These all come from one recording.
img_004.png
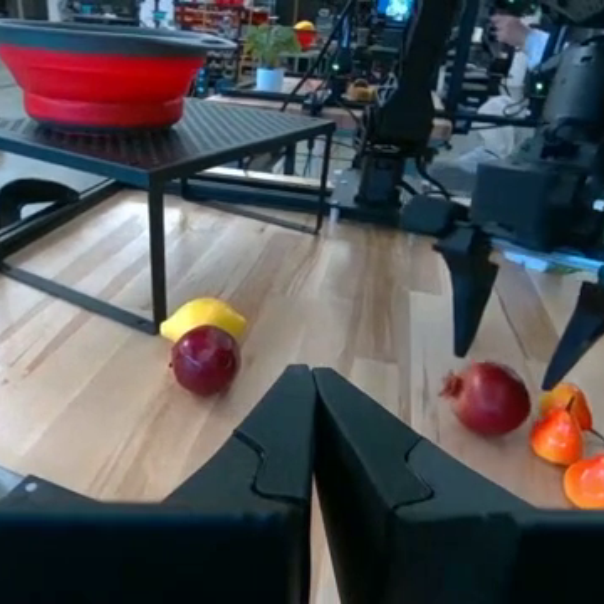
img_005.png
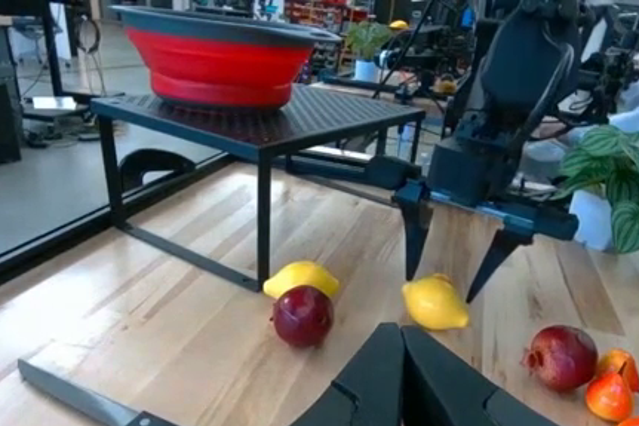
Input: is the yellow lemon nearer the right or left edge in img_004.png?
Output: Left
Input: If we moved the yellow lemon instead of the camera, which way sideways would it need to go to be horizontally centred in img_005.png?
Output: Left
